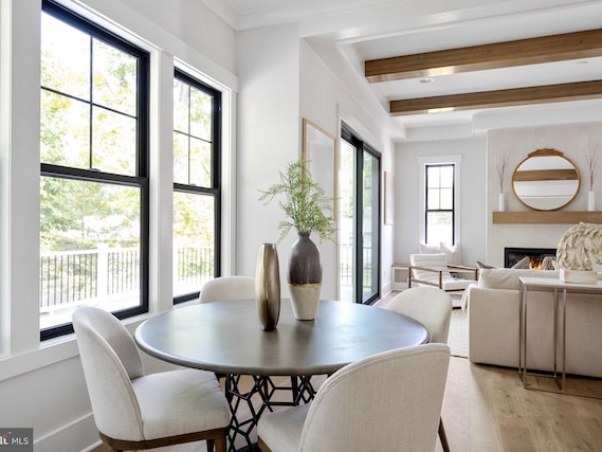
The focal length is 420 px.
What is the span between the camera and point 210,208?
130 inches

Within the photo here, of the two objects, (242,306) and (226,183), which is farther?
(226,183)

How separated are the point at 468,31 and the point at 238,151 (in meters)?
2.39

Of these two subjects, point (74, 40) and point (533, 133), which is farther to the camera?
point (533, 133)

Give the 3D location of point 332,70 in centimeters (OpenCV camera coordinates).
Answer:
(30, -145, 392)

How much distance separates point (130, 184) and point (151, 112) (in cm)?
48

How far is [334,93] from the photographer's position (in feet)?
13.5

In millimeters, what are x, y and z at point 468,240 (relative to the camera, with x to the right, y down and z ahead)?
(2946, 261, 7437)

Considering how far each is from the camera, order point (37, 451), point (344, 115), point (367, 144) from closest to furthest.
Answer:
1. point (37, 451)
2. point (344, 115)
3. point (367, 144)

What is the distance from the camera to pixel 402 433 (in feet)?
3.67

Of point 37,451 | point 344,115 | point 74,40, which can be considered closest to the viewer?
point 37,451

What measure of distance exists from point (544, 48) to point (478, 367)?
2.96 meters

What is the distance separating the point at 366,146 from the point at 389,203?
1.66m

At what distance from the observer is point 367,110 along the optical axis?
5365mm

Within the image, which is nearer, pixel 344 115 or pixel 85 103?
pixel 85 103

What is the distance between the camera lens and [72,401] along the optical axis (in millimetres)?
2053

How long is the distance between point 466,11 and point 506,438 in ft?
9.01

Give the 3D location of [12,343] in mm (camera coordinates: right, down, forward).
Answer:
(-1204, 489, 1746)

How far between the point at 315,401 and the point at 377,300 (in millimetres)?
5468

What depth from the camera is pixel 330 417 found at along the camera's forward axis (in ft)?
3.59

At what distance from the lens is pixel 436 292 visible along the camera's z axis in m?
2.16

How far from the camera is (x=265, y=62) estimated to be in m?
3.37

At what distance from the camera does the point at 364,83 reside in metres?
4.82
